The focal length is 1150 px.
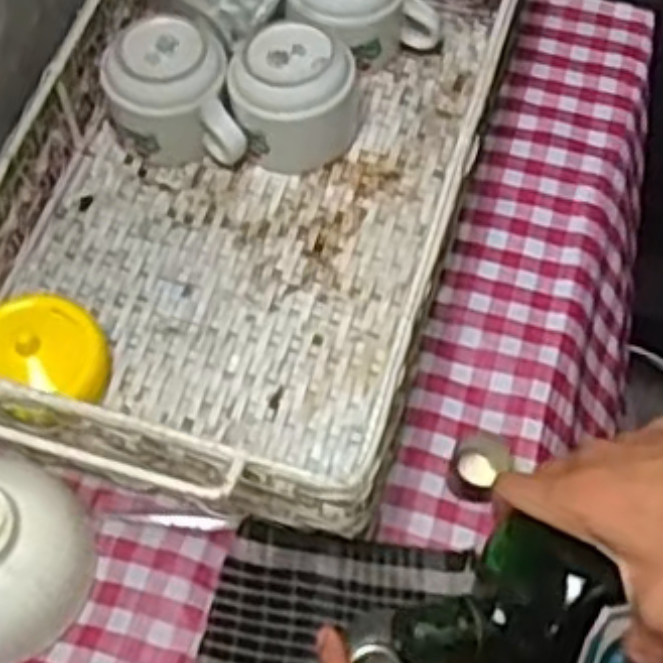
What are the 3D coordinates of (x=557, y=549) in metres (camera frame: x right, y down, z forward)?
(0.099, 0.095, 0.514)

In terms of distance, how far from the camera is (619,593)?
0.50 metres

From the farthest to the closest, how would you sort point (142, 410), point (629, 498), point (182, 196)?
point (182, 196), point (142, 410), point (629, 498)

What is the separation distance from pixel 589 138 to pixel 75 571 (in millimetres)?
421

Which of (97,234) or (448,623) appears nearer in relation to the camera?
(448,623)

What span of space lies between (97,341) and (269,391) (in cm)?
10.1

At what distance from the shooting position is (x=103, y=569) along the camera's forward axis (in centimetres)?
60.2

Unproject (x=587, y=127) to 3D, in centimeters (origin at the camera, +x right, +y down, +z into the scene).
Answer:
(16.6, -13.3, 75.2)

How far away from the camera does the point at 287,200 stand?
2.339ft

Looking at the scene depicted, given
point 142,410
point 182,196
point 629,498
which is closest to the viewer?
point 629,498

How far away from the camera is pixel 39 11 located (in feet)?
2.21

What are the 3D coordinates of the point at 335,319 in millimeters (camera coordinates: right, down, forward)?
(2, -7, 673)

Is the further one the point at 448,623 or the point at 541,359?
the point at 541,359

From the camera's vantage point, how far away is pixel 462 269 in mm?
695

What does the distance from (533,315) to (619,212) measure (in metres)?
0.11

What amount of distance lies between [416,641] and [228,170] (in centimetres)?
33.6

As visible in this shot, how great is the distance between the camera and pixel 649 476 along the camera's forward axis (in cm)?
49.3

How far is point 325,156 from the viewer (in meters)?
0.72

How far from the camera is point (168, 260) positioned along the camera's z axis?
692mm

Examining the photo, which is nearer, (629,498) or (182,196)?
(629,498)

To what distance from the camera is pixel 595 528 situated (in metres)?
0.50

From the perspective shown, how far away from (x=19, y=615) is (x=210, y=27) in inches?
15.14

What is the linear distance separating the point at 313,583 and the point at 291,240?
0.21 meters
